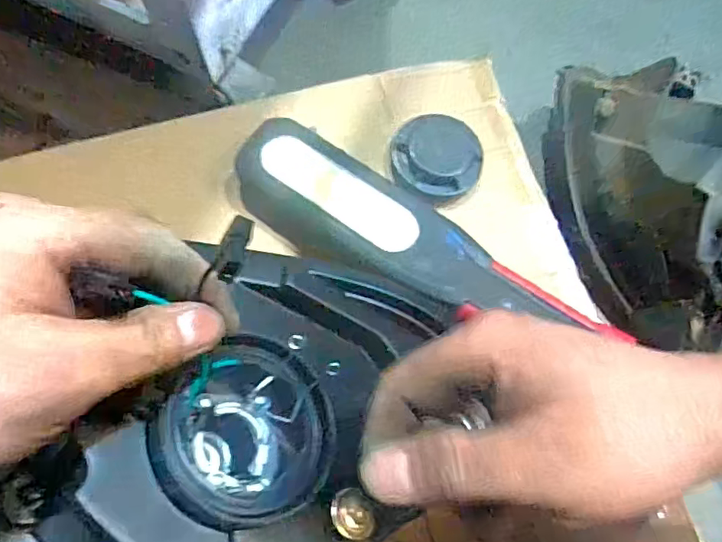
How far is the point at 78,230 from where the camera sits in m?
0.176

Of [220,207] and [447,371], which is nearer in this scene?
[447,371]

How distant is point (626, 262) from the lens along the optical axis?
54.8 centimetres

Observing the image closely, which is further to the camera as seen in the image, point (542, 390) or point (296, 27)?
point (296, 27)

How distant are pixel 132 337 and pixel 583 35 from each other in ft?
2.364

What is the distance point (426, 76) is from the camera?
46.5cm

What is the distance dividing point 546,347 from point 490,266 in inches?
7.47

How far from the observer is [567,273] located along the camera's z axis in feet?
1.411

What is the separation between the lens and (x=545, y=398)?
0.187 m

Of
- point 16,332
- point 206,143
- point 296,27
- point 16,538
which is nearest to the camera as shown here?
point 16,332

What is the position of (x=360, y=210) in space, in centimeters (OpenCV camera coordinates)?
(0.0, -4.2, 39.6)

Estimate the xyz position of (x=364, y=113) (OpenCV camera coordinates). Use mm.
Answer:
(3, -125, 450)

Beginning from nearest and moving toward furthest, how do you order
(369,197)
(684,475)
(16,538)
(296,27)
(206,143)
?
(684,475)
(16,538)
(369,197)
(206,143)
(296,27)

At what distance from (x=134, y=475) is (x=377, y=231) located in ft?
0.745

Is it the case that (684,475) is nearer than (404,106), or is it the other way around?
(684,475)

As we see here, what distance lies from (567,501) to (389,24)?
26.52 inches

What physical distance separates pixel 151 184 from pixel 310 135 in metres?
0.132

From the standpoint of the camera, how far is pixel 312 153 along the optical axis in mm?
407

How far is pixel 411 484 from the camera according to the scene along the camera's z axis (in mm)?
187

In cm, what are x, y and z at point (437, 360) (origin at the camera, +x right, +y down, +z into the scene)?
(2.8, 3.3, 20.9)

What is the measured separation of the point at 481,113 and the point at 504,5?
388mm

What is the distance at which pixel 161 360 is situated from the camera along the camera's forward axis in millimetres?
188

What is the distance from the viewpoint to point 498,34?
2.430 feet
